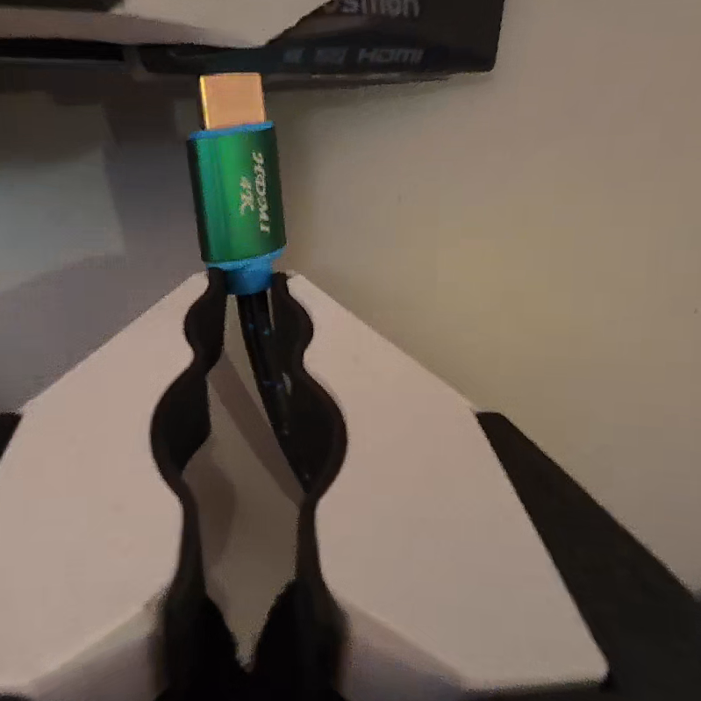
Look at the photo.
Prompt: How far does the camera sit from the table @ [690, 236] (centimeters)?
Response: 20.7

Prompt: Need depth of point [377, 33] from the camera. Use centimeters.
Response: 14.0

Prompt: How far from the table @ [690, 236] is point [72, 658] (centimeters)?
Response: 19.4

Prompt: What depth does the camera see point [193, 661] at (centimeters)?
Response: 18.6

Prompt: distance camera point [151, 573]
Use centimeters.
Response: 7.1

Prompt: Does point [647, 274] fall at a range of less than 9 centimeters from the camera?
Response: no

